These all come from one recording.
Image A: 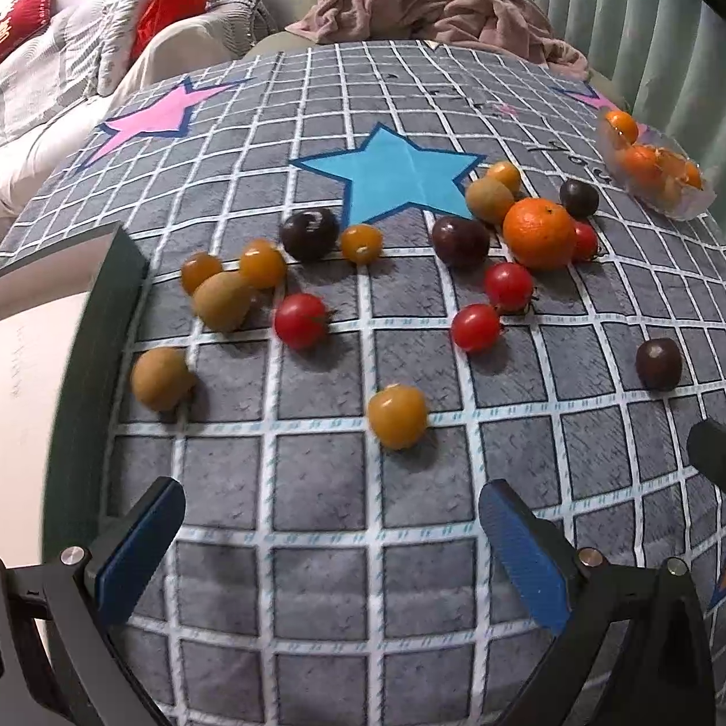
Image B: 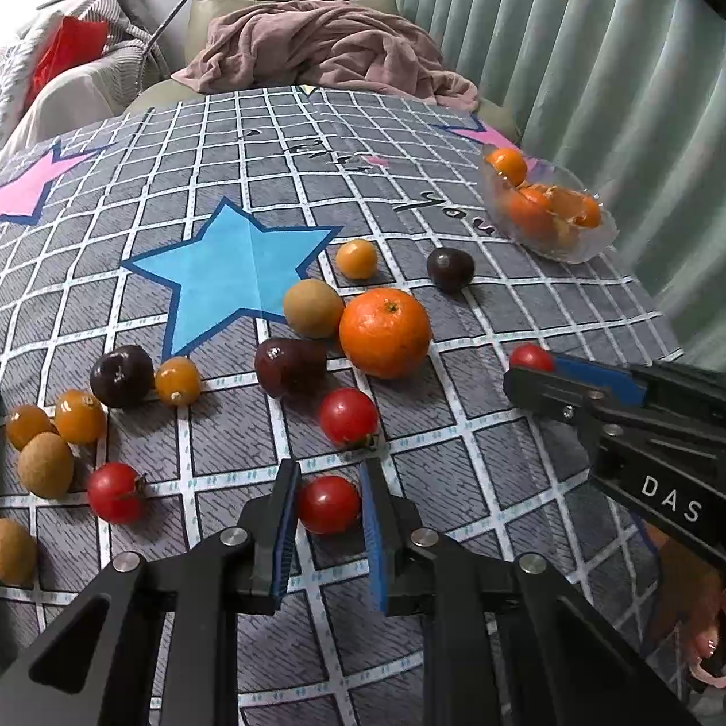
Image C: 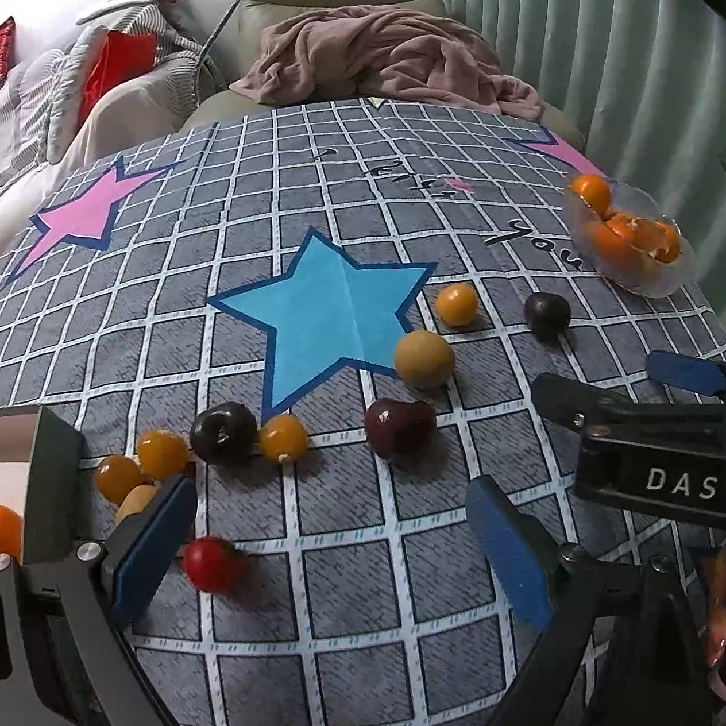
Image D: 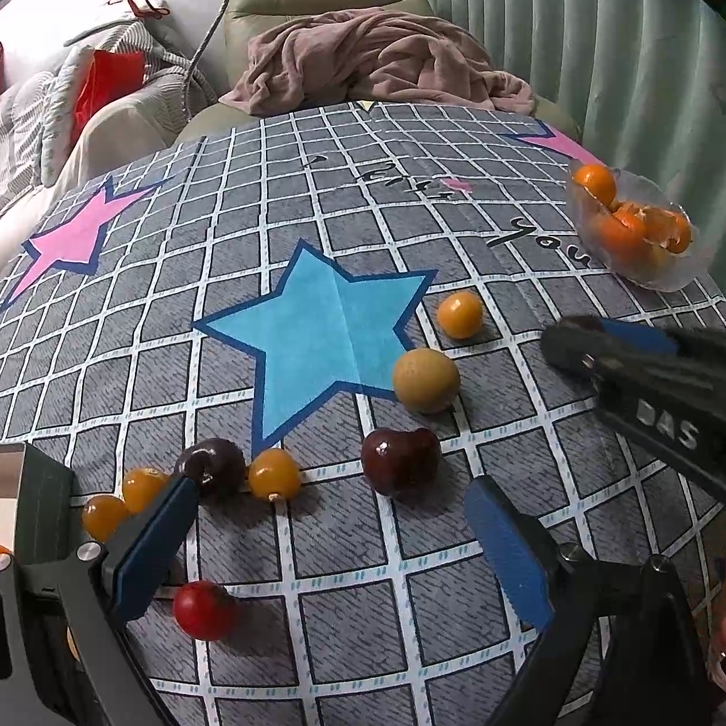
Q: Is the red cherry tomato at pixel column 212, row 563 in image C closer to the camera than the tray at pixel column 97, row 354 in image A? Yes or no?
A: yes
